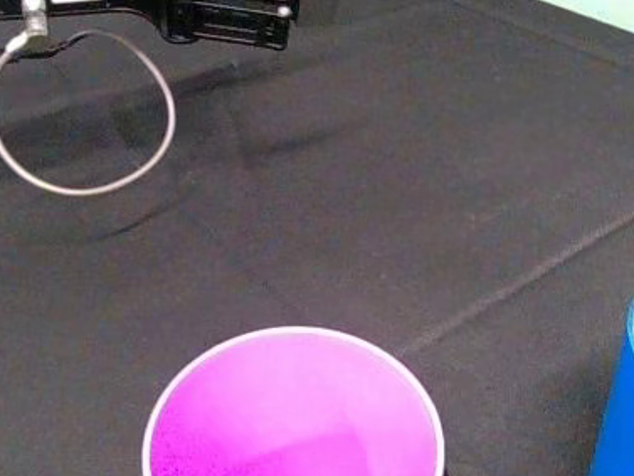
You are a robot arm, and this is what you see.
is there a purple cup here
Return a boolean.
true
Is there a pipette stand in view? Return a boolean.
false
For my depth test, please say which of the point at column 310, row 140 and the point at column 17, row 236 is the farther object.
Probably the point at column 310, row 140.
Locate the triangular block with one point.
I'd need a view that shows the triangular block, and this one doesn't.
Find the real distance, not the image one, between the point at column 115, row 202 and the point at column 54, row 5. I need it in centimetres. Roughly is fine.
approx 10 cm
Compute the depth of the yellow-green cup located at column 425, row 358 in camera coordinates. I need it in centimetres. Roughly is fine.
The camera can't see the yellow-green cup from here.
